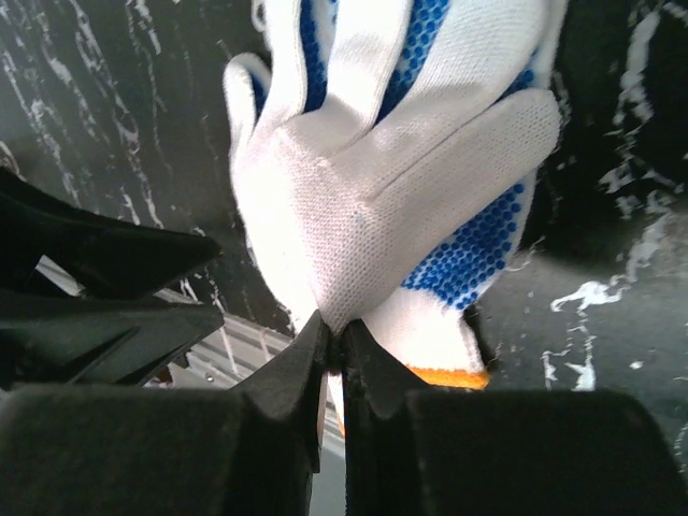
A string stretched from the point at column 324, row 106 to the point at column 487, row 99 would measure 6 centimetres.
A string stretched from the point at column 199, row 58 to the point at column 552, row 403 would measure 23 centimetres.
A string stretched from the point at column 600, row 22 to the point at column 658, row 181 would measure 5 centimetres.
The nearer to the camera, of the point at column 658, row 181 and the point at column 552, row 403, is the point at column 552, row 403.
The difference in camera distance, the point at column 199, row 58 minus the point at column 600, row 22, is 10 centimetres.
By my estimate, the point at column 324, row 106 is 15 centimetres from the camera.
The distance between the camera and the point at column 423, row 30 comes out to 14 centimetres.
In camera coordinates, the point at column 487, row 99 has a depth of 12 centimetres.
